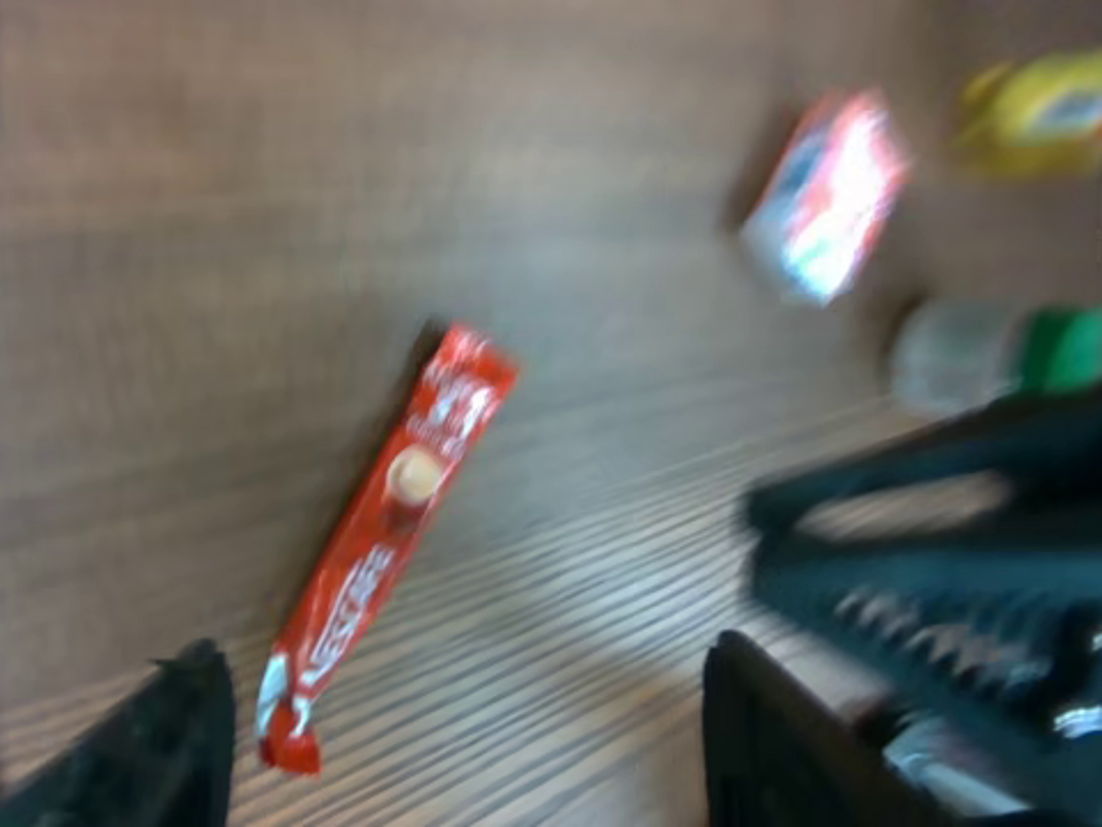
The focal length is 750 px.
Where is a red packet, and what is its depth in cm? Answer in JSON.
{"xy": [384, 540], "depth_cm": 24.0}
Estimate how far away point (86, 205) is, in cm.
18.4
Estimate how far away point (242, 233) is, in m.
0.207
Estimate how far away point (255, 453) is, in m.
0.220
